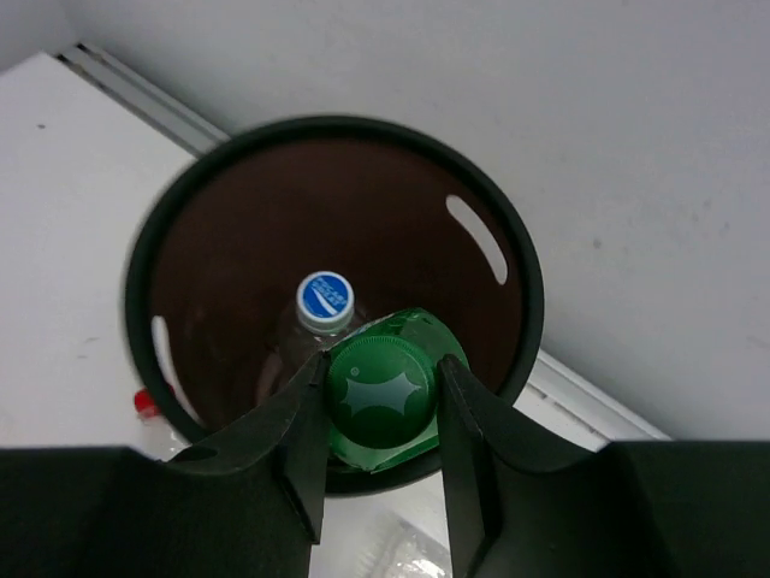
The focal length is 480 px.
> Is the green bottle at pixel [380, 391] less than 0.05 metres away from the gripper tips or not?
Yes.
